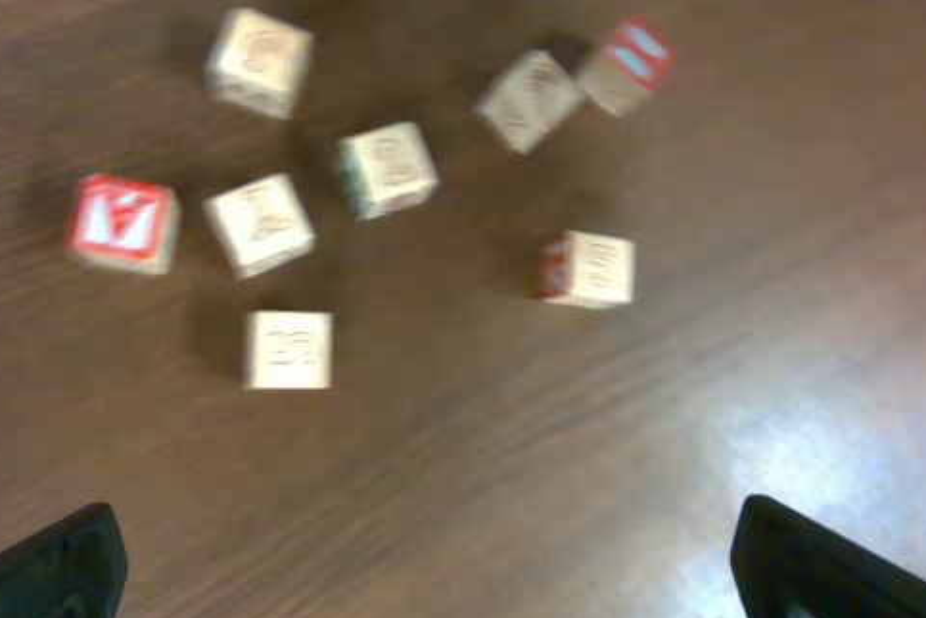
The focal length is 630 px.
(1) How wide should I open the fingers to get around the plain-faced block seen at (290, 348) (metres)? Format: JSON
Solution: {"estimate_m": 0.034}
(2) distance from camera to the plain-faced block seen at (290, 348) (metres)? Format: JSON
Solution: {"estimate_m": 0.249}
